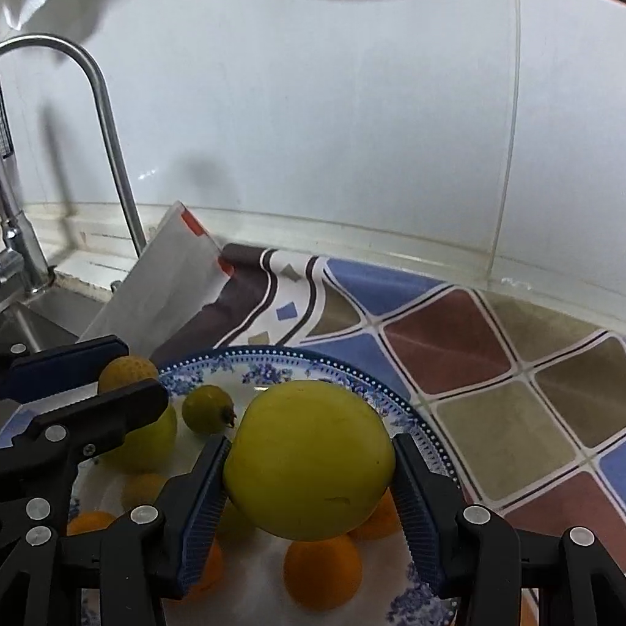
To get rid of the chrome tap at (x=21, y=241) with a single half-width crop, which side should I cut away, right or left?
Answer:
left
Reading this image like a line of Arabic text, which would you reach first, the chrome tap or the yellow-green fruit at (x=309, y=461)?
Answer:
the yellow-green fruit
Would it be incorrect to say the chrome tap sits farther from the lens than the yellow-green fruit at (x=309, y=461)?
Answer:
no
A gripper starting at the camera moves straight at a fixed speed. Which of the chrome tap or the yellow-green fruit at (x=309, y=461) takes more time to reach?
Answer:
the chrome tap
